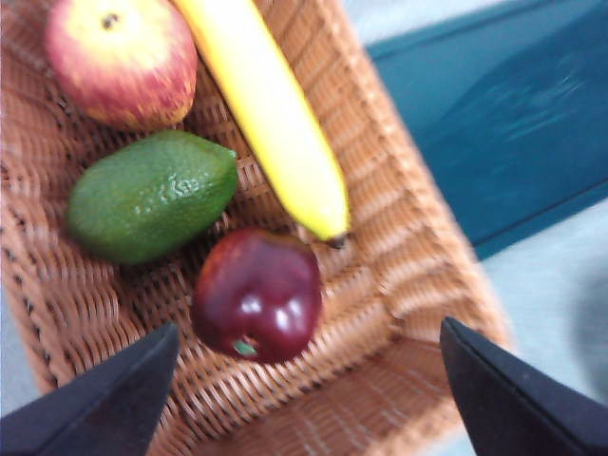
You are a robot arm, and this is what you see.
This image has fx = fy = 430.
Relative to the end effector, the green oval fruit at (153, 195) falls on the left.
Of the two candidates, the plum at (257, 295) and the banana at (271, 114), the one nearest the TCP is the plum.
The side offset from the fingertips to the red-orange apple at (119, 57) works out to 9 cm to the left.
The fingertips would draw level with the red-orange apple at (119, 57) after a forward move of 11 cm.
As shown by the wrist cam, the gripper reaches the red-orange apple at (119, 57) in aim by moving up.
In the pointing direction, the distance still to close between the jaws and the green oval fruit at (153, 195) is 9 cm.
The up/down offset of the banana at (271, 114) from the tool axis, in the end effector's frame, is 5 cm up.
